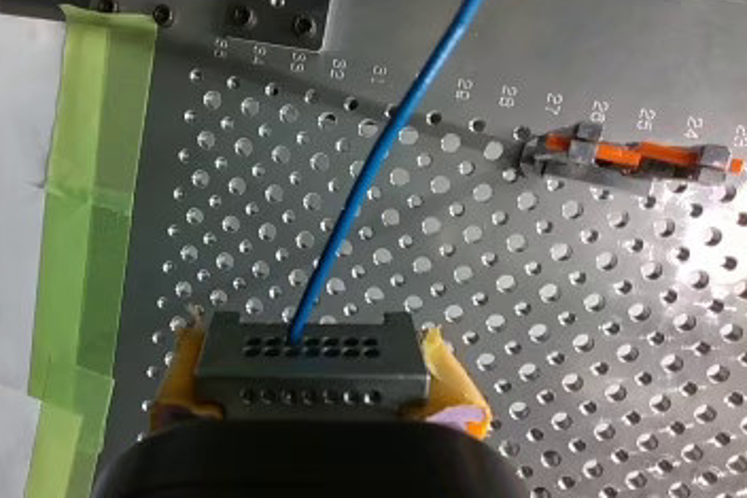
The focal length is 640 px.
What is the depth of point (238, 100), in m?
0.32
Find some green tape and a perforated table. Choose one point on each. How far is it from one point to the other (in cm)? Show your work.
Green tape: pixel (88, 202), depth ≈ 34.5 cm
Perforated table: pixel (487, 308), depth ≈ 31.0 cm
Gap across the image ≈ 21.2 cm
Depth gap = 34.5 - 31.0 = 3.5 cm
Total distance = √(gap across the image² + depth gap²) = √(21.2² + 3.5²) = 21.5 cm
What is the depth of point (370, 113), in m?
0.31
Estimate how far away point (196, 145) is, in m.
0.33
